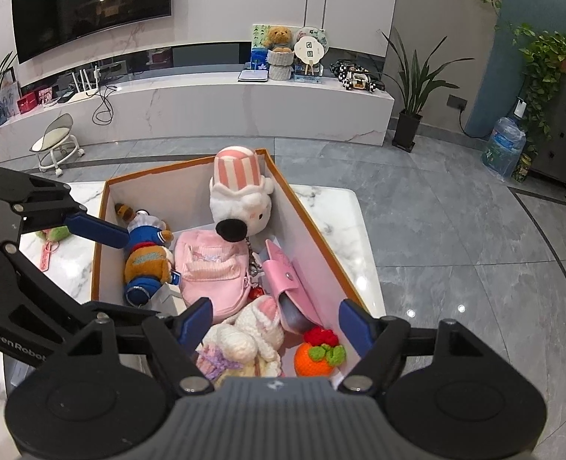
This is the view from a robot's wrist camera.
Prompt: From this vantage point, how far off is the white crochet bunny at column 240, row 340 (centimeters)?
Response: Estimated at 21.2 cm.

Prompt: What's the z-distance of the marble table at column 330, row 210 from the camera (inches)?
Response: 18.1 in, roughly.

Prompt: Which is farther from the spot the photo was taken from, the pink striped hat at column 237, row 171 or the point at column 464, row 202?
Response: The more distant is the point at column 464, row 202.

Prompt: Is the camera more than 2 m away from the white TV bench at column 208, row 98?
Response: No.

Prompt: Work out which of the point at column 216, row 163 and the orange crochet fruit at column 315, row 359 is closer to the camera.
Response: The orange crochet fruit at column 315, row 359 is closer.

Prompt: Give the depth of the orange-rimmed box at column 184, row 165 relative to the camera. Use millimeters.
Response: About 328 mm from the camera.

